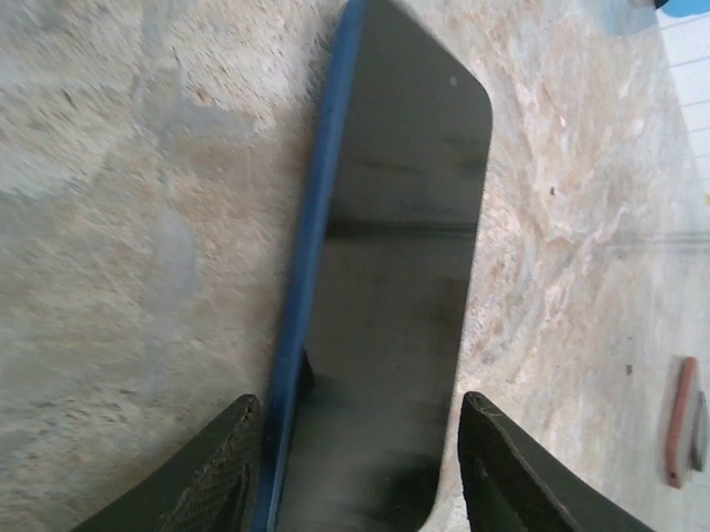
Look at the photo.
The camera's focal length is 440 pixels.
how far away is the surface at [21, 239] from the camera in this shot 68 millimeters
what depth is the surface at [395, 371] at 119 millimeters
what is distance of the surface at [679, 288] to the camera 510 millimeters
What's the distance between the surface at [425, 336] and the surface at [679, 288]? 528 millimeters
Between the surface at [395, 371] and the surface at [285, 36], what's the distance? 90 millimeters
